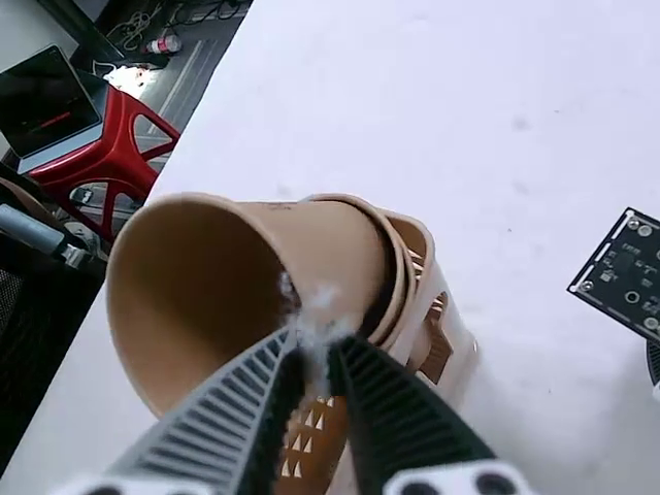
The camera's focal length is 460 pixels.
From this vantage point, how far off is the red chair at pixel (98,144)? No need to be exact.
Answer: 114 cm.
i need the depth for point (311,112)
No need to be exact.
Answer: 47 cm.
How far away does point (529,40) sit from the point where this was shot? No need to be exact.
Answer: 41 cm.
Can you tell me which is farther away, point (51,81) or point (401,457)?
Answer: Point (51,81).
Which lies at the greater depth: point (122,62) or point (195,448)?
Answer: Point (122,62).
